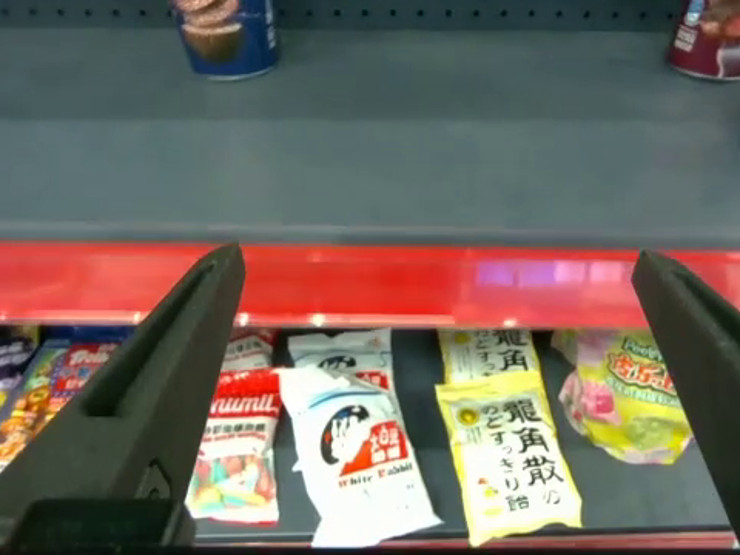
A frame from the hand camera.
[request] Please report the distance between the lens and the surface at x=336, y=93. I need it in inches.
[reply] About 12.7 in from the camera.
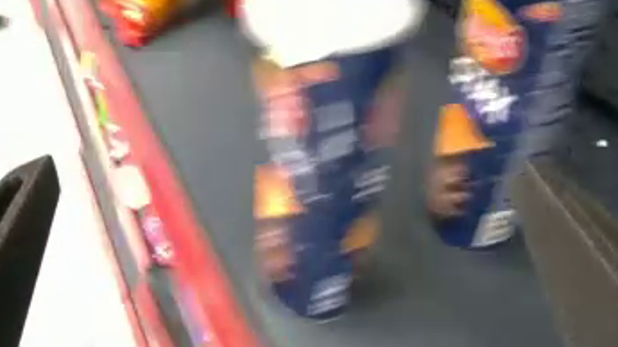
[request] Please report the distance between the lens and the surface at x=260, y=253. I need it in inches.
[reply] About 15.5 in from the camera.
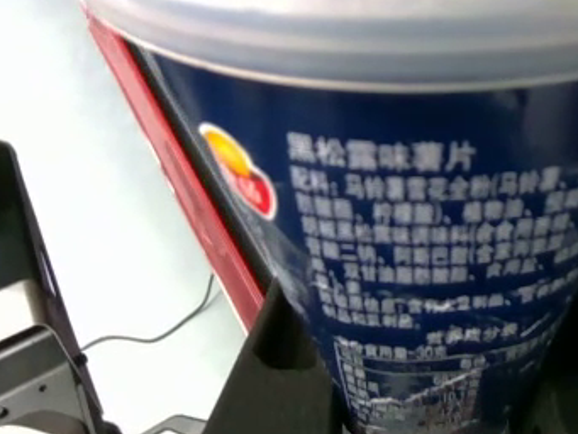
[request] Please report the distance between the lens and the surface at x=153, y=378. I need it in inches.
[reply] About 45.8 in from the camera.
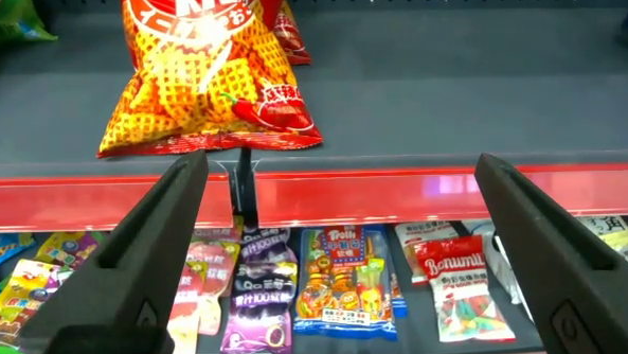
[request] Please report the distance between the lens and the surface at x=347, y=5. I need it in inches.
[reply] About 15.5 in from the camera.
